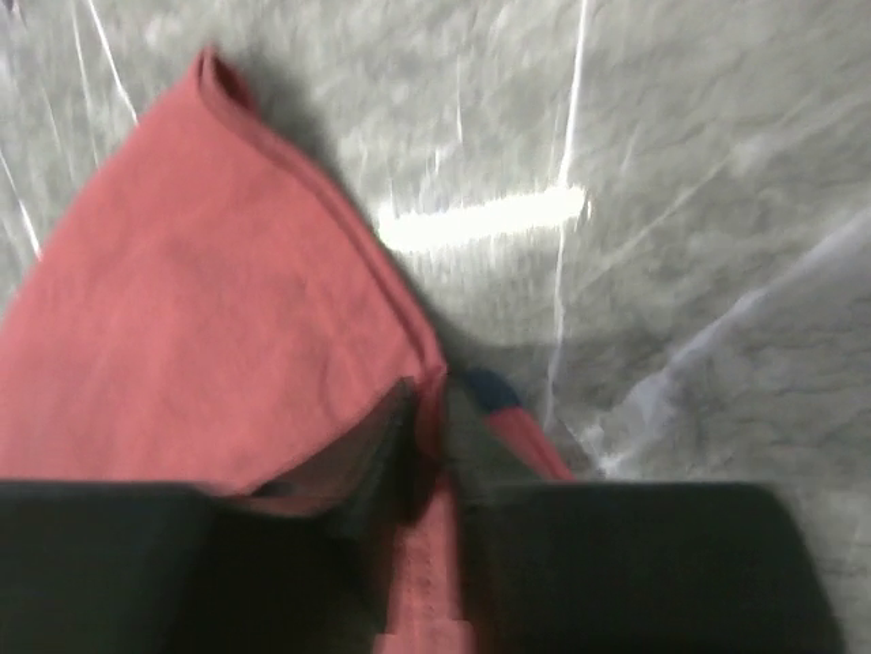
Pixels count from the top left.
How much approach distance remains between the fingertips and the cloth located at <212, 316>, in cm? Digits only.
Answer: 4.4
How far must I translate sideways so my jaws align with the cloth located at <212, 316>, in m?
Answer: 0.080 to the left
